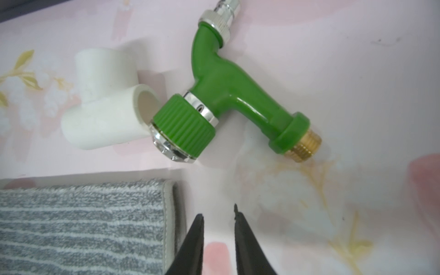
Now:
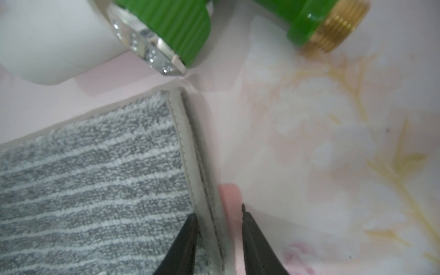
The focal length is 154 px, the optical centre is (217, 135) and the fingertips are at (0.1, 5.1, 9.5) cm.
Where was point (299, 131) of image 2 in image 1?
[277, 208]
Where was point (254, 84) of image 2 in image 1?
[245, 167]
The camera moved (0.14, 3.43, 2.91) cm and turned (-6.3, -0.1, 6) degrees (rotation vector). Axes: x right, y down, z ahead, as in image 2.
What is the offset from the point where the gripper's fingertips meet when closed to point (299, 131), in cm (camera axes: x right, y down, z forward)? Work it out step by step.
Match in image 1: (277, 208)
Lens distortion: small, but non-square pixels can throw off triangulation
Estimated depth ≈ 8.7 cm
Right of the camera = (x - centre x) × depth / focal length = (299 - 217) × 8.7 / 154 = 4.6 cm
Down from the camera = (y - centre y) × depth / focal length = (131 - 135) × 8.7 / 154 = -0.2 cm
Offset = (right, down, depth) - fingertips = (4.6, -0.2, 8.7) - (0.1, 5.1, 9.5) = (4.5, -5.3, -0.8) cm
Between the fingers? no
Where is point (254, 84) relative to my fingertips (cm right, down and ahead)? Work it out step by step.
Match in image 1: (245, 167)
Lens distortion: small, but non-square pixels can throw off triangulation
Estimated depth ≈ 8.8 cm
Right of the camera ≈ 2.1 cm
Down from the camera ≈ -2.7 cm
Offset = (right, down, depth) - fingertips = (2.1, -2.7, 8.8) - (0.1, 5.1, 9.5) = (2.0, -7.8, -0.7) cm
Between the fingers? no
